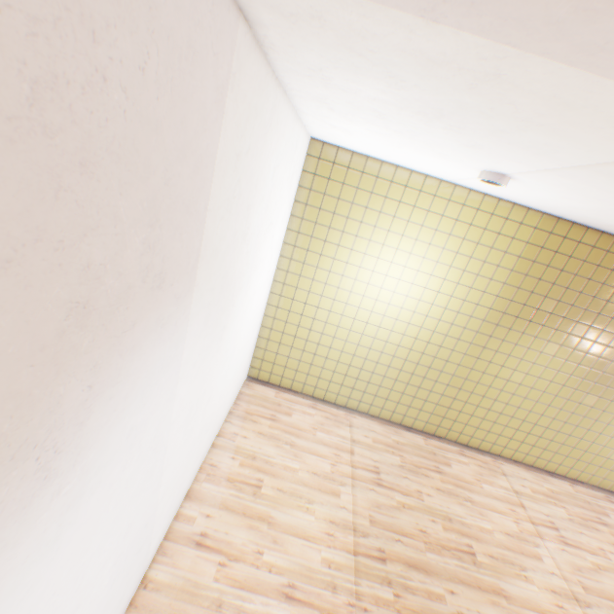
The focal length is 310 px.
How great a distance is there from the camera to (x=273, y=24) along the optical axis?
1459 mm

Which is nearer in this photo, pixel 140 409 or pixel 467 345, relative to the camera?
pixel 140 409

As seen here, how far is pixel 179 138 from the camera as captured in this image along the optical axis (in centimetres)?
127

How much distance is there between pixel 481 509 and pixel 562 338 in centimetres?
314

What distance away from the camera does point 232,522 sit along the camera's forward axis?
3644 millimetres

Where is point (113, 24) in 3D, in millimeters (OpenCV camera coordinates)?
(-502, -731, 811)

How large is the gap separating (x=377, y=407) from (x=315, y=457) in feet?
6.08

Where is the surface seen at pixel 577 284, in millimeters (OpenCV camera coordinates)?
(4336, -356, 4988)

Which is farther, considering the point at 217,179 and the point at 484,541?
the point at 484,541

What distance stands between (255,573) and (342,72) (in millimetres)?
4441

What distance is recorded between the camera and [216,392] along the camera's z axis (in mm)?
3666

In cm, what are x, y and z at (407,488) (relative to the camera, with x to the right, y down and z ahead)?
(156, 283, 483)

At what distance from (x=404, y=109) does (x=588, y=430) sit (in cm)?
703

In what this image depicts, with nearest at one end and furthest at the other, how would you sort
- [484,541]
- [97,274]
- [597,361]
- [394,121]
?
1. [97,274]
2. [394,121]
3. [484,541]
4. [597,361]

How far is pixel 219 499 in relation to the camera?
12.6ft

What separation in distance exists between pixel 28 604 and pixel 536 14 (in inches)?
107

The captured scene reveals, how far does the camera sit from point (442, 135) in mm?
2382

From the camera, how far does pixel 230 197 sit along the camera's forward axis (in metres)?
2.06

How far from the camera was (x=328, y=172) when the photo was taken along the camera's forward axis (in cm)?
482

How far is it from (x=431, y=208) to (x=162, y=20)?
457 cm

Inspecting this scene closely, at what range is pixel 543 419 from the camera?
5881 millimetres

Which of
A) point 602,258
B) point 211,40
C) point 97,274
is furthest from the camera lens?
point 602,258
